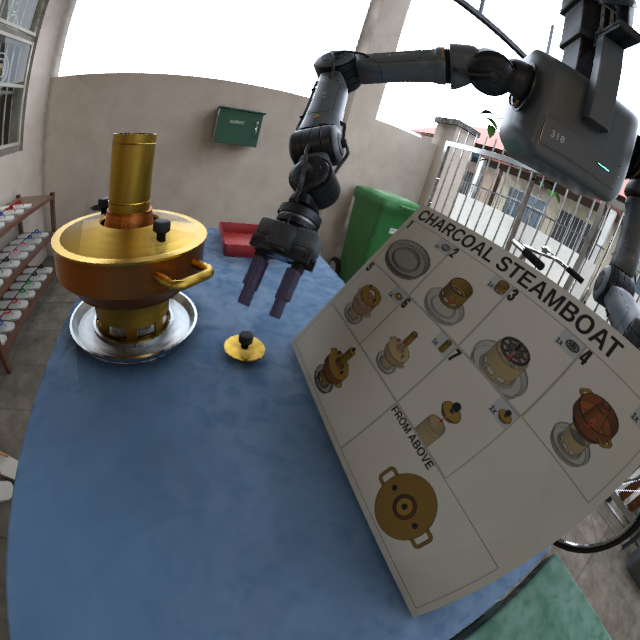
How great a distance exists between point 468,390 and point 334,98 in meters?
0.537

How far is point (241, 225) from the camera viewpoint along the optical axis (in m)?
0.879

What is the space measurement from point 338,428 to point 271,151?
2.438 m

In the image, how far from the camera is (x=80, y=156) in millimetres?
1639

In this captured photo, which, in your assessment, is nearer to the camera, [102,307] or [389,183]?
[102,307]

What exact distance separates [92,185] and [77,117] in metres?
0.578

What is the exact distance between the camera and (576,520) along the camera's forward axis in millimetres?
145

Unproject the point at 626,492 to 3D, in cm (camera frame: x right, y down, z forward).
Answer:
(189.9, 106.9, 102.7)

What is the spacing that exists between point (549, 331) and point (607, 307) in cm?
46.4

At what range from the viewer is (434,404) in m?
0.287

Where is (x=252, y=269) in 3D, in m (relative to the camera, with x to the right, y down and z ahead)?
(-0.099, -0.074, 0.443)

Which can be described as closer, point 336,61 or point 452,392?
point 452,392

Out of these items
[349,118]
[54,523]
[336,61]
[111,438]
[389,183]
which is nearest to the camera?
[54,523]

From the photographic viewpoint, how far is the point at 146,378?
1.179ft

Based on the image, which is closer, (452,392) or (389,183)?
(452,392)

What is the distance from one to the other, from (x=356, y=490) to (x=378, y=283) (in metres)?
0.267

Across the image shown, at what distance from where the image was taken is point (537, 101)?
0.416 metres

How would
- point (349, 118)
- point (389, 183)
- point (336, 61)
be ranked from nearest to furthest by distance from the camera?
point (336, 61) < point (349, 118) < point (389, 183)

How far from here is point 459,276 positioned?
0.332m

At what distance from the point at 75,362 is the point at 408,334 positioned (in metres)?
0.443

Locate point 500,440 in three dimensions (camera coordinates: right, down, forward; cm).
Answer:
(15.7, 10.5, 22.5)

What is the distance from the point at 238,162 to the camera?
86.61 inches

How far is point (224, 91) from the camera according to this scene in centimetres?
181.6
